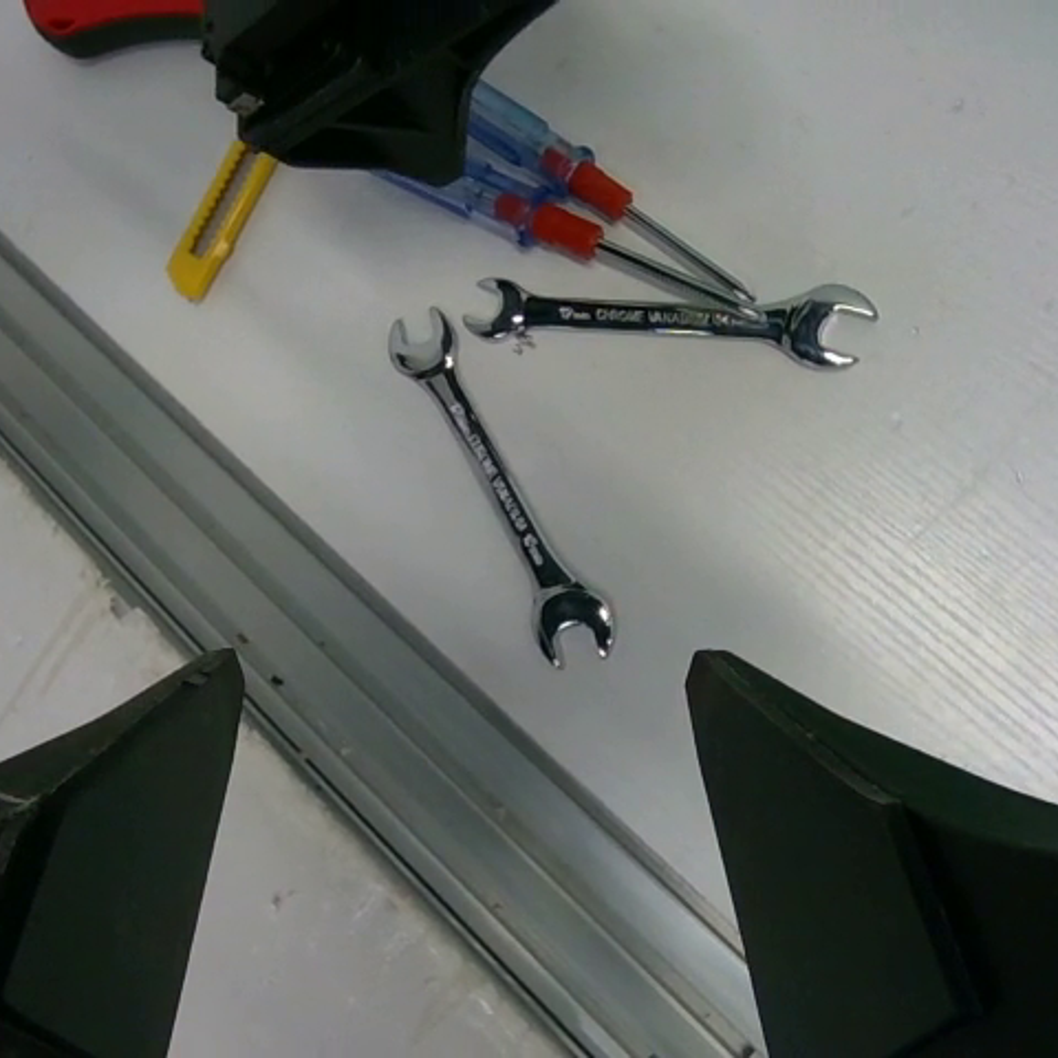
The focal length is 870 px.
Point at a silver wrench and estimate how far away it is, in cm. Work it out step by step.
Location: (563, 605)
Opposite edges: (428, 343), (573, 625)
Size in pixels = √((573 − 428)² + (625 − 343)²) = 317 px
True size ≈ 12.7 cm
Distance = focal length × true size / size in pixels = 870 × 12.7 / 317 = 34.9 cm
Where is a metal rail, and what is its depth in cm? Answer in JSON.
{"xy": [602, 942], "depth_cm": 32.7}
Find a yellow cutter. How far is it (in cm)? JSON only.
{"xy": [245, 175], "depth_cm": 38.3}
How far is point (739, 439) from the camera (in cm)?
30.9
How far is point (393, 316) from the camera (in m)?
0.36
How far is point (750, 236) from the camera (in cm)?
31.2
